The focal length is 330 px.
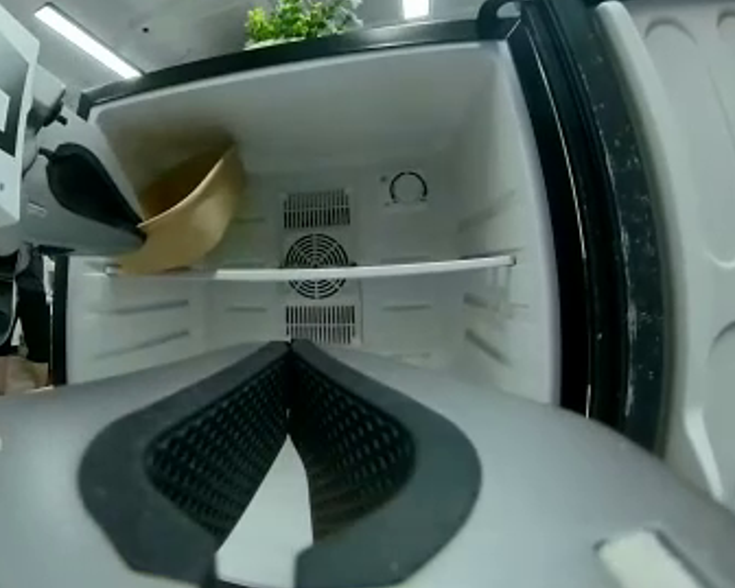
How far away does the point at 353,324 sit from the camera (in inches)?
16.49

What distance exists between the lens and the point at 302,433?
0.369 ft

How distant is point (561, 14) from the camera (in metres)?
0.141

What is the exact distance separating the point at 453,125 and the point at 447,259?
0.527ft

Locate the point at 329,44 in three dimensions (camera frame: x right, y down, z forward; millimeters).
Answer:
(-22, -184, 199)

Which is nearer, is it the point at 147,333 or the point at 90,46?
the point at 147,333

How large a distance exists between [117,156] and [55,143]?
0.491ft

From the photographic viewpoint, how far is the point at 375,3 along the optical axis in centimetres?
247.4

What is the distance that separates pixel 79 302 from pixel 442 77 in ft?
1.192

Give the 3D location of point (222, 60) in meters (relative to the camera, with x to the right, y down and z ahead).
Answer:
(-0.113, -0.184, 0.201)

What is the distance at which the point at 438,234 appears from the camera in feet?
1.335

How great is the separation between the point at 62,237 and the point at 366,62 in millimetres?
236

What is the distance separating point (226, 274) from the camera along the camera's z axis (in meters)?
0.256

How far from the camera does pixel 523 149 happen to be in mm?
203

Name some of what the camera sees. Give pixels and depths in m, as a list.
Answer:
- container [182, 208]: 0.206 m

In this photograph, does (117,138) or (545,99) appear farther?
(117,138)

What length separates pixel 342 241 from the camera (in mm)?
411

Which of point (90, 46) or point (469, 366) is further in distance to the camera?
point (90, 46)
